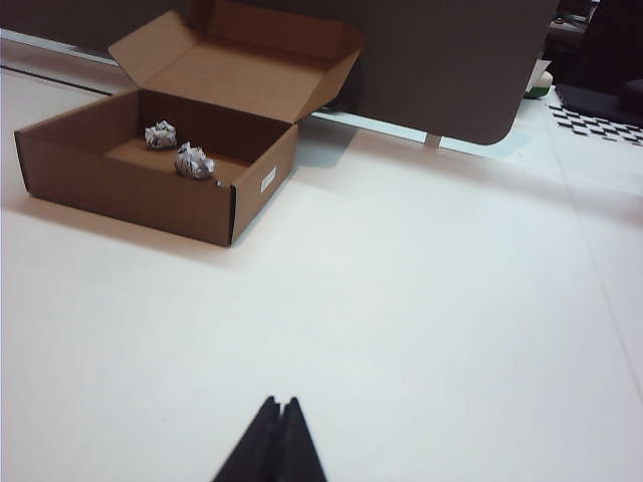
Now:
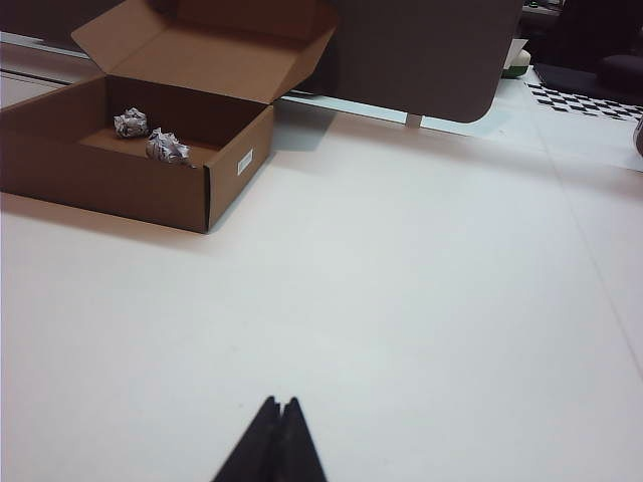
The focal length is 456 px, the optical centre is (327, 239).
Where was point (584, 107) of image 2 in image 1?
[604, 132]
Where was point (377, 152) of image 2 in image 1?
[395, 171]
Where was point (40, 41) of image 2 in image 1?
[75, 48]
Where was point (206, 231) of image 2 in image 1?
[229, 245]
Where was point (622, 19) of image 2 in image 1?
out of view
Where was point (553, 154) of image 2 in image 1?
[570, 179]
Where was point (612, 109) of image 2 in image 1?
[632, 135]
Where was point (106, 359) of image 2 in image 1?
[134, 367]
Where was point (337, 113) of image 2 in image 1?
[357, 130]
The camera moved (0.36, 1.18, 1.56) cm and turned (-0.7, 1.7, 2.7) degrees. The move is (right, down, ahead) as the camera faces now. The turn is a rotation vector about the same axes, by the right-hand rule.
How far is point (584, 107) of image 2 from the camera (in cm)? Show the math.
Same point in image 1: (604, 132)
Lens distortion: small
With the camera's turn undone = (604, 132) rotated by (0.7, -1.7, -2.7) degrees = (581, 116)
Disparity in y = 116 − 107 = 9 px, too small to triangulate
Depth by eye ≈ 92.8 cm
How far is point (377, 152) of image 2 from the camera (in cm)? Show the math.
Same point in image 1: (395, 171)
Lens distortion: small
With the camera's turn undone = (395, 171) rotated by (0.7, -1.7, -2.7) degrees = (378, 163)
Disparity in y = 163 − 152 = 11 px
Pixels from centre = 163 − 239 = -76 px
Depth = (focal length × move down − pixels from centre × move ahead) ÷ disparity = (456 × 1.18 − (-76) × 1.56) ÷ 11 = (538.08 − (-118.56)) ÷ 11 = 656.64 ÷ 11 = 59.7 cm
